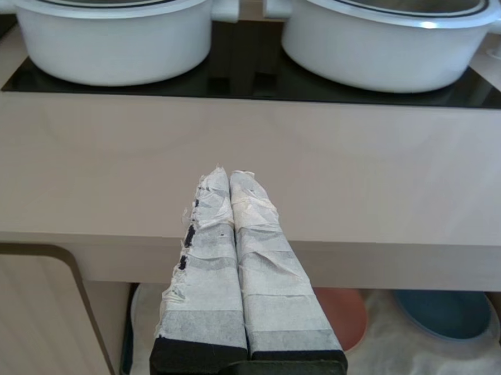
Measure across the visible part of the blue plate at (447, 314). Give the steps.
True size ≈ 17.6 cm
Edge pixels: (406, 314), (491, 316)
Apparent size = sqrt((491 - 406)^2 + (316 - 314)^2) = 85 px
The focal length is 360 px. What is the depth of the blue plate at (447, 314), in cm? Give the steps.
Depth = focal length * true size / apparent size = 360 * 17.6 / 85 = 74.5 cm
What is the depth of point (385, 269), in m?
0.398
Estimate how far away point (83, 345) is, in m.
0.535
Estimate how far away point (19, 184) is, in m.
0.412
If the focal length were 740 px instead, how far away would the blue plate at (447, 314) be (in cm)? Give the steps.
Depth = focal length * true size / apparent size = 740 * 17.6 / 85 = 153.2 cm
